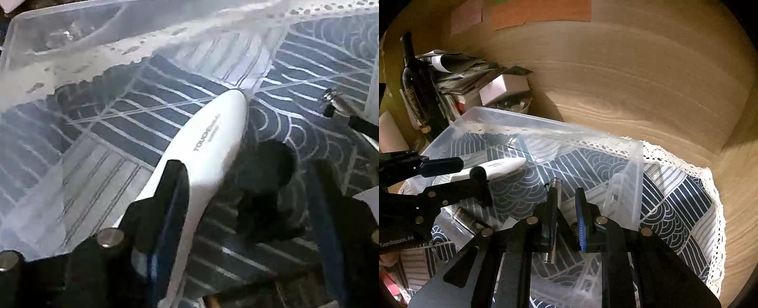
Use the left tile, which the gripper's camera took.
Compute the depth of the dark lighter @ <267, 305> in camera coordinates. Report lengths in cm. 14.6
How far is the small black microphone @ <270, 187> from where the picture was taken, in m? 0.172
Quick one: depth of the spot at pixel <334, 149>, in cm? 19.8
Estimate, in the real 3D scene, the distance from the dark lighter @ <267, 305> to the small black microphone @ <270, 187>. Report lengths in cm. 5.7
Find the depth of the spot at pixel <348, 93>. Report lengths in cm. 21.8
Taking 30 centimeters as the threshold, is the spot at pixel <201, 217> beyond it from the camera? No
